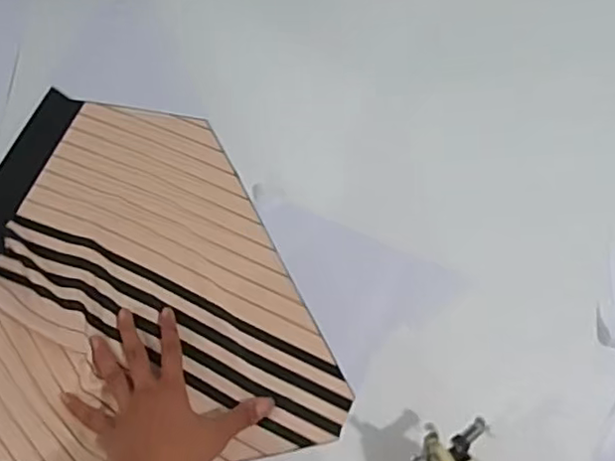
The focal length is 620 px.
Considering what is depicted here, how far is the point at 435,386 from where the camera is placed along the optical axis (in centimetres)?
60.7

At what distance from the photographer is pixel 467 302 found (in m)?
0.640

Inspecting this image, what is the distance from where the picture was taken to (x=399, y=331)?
0.622m

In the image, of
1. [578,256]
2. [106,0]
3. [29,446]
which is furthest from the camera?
[106,0]

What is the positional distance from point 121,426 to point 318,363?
188mm

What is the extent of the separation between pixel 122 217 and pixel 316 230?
0.207 metres

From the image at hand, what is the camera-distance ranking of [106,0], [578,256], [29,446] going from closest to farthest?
[29,446], [578,256], [106,0]

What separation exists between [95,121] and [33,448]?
0.348m

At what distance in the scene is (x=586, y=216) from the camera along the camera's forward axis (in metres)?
0.675

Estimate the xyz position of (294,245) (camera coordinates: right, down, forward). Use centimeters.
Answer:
(-1.7, 1.4, 64.7)

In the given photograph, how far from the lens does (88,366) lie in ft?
1.926

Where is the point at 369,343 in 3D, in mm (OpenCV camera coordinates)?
(55, 105, 616)

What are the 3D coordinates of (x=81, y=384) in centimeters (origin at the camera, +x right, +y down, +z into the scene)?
(-21.5, 14.3, 58.3)

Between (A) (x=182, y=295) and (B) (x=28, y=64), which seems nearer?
(A) (x=182, y=295)

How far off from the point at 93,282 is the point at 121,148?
159 mm

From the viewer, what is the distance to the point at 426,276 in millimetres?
647

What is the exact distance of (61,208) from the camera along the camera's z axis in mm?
651

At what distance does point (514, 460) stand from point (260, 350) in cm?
24.2

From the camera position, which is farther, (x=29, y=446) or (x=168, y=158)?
(x=168, y=158)

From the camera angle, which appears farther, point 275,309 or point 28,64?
point 28,64

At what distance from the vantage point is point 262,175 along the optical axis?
67.4 centimetres

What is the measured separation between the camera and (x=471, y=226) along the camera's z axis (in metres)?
0.675

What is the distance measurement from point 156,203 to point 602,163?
0.486m
